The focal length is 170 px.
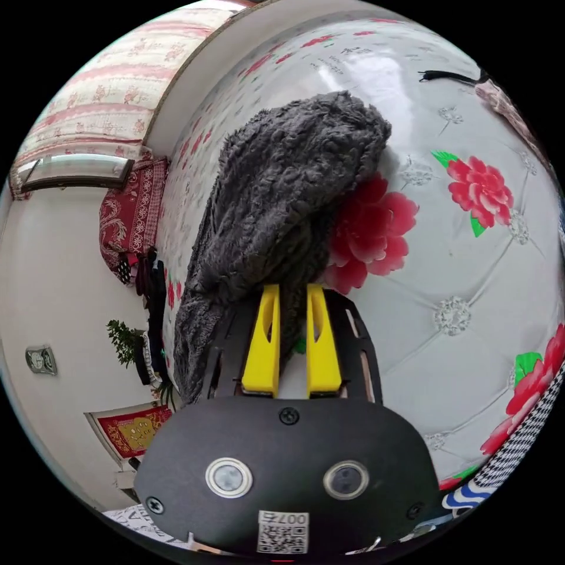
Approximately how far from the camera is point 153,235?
1.449m

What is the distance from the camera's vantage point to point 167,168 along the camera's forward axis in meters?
1.429

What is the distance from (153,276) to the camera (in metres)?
1.038

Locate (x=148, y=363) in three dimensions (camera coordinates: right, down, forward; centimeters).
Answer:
(-110.4, 62.2, 105.4)

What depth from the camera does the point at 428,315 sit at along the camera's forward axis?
155 mm

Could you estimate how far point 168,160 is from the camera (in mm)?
1409

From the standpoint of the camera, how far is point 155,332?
115.7 centimetres

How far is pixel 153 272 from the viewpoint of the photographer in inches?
41.49

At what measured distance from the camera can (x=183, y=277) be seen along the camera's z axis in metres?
0.700

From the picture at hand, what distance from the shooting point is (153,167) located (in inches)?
51.45
